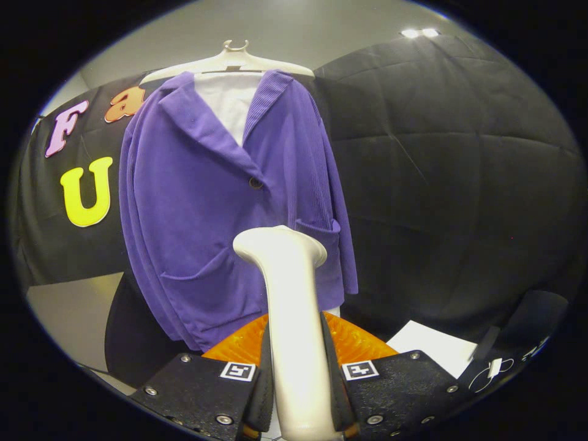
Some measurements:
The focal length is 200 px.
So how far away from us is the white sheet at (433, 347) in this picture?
418 millimeters
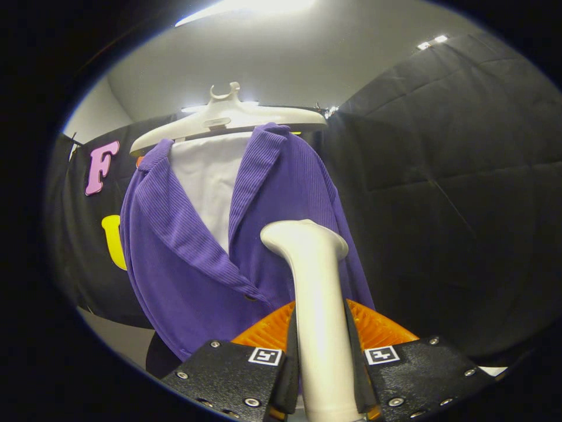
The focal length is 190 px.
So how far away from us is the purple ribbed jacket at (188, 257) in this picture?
206 millimeters
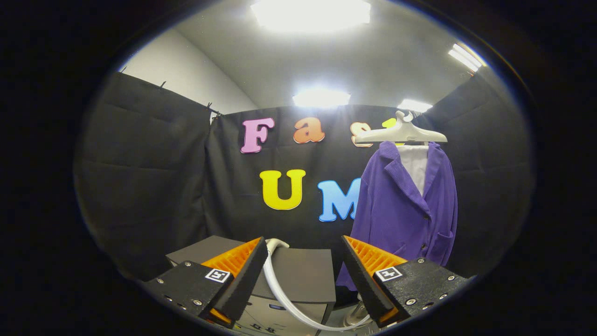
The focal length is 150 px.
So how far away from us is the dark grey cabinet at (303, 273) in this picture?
342 millimeters
